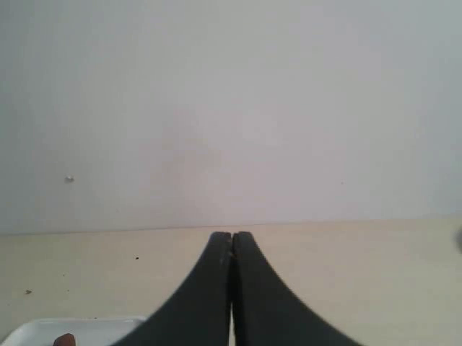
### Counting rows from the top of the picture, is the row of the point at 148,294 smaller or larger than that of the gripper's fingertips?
larger

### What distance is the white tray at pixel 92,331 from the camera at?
around 463 millimeters

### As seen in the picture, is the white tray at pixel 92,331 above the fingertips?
no

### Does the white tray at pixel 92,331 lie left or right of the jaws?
left

